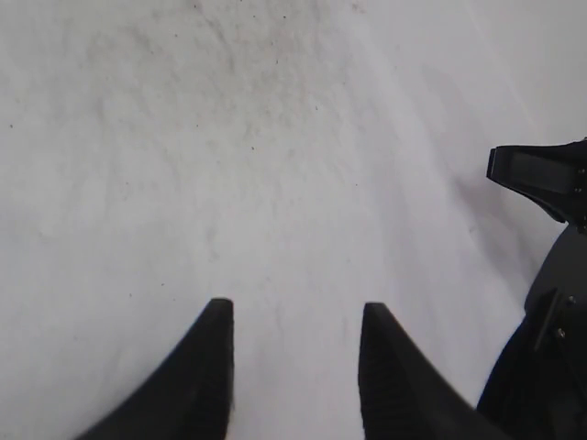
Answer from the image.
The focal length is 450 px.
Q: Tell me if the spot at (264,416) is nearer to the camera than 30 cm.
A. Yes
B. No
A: A.
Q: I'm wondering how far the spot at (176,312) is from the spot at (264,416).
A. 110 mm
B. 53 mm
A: B.
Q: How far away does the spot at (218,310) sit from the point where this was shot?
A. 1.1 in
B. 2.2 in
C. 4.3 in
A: C.
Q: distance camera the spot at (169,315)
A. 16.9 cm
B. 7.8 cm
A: A.
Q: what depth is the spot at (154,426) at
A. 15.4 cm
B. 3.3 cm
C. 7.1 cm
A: C.
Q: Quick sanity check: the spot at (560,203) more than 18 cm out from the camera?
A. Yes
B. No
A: A.
